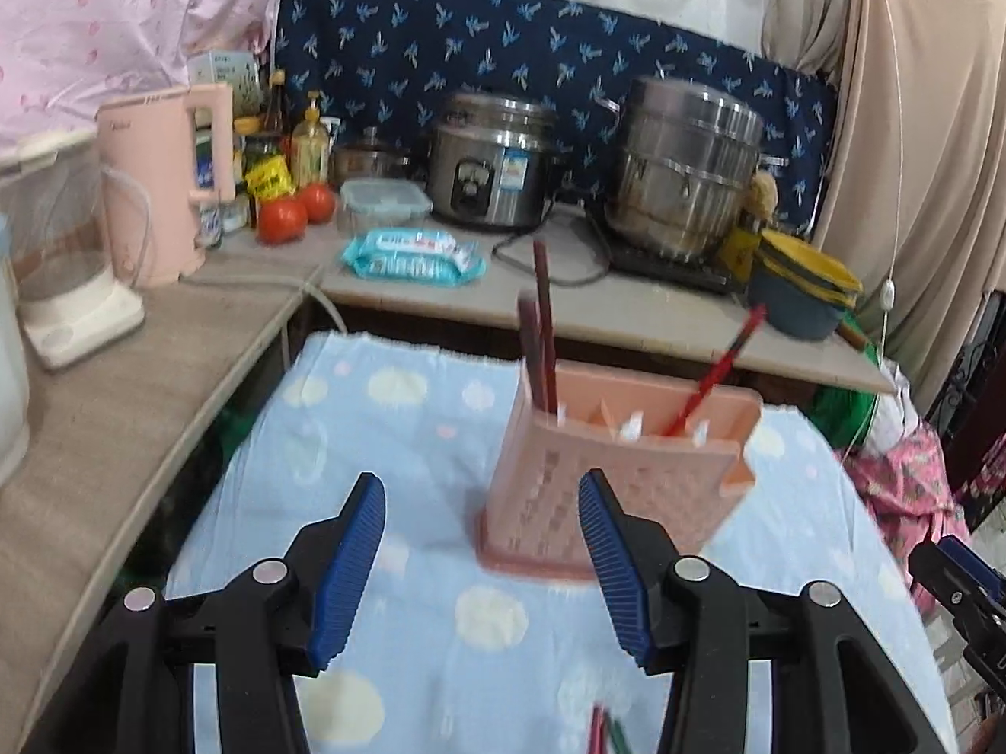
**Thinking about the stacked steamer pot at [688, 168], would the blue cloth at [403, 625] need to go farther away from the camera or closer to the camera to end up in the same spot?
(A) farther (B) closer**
A

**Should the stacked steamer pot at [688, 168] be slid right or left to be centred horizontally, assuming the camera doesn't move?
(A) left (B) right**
A

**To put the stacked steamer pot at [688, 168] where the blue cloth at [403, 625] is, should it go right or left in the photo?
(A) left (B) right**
A

